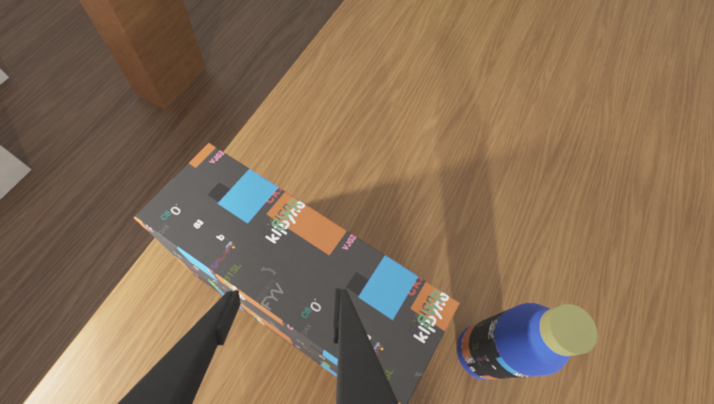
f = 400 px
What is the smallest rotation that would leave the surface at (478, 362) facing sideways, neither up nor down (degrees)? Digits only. 0
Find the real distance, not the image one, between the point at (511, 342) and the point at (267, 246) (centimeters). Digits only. 18.2
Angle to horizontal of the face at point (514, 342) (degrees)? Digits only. 68
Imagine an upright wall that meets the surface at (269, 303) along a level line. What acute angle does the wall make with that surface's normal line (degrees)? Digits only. 0
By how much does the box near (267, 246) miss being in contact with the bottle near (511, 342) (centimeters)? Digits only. 4.4
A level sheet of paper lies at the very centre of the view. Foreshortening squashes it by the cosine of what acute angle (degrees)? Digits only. 26
